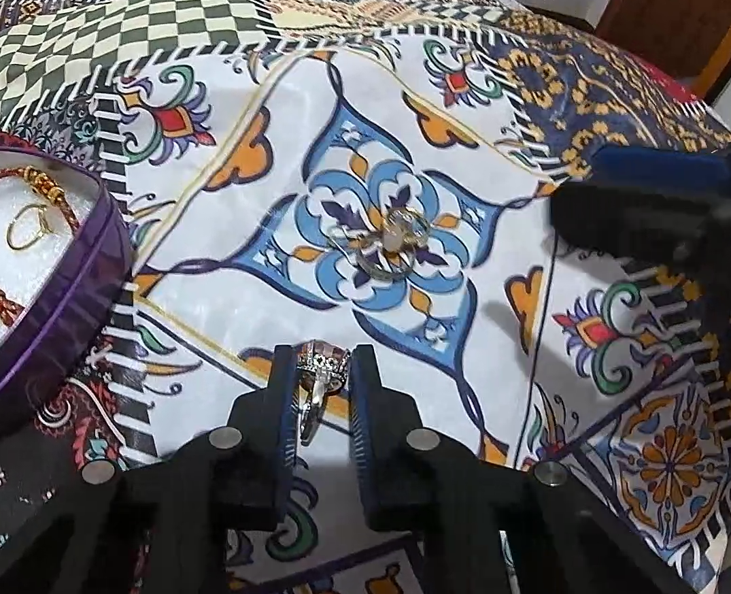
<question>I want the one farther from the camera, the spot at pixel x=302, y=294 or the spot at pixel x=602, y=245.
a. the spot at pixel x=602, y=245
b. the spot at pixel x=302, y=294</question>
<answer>b</answer>
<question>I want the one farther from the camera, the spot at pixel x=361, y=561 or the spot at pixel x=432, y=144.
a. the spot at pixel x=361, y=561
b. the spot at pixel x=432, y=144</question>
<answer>b</answer>
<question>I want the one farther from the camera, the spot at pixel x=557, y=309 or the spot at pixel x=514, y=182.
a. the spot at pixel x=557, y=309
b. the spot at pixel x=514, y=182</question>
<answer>b</answer>
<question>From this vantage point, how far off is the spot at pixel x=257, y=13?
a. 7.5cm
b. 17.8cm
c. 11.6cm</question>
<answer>b</answer>
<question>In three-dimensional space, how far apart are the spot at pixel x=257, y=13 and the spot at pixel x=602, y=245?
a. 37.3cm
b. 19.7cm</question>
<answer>b</answer>
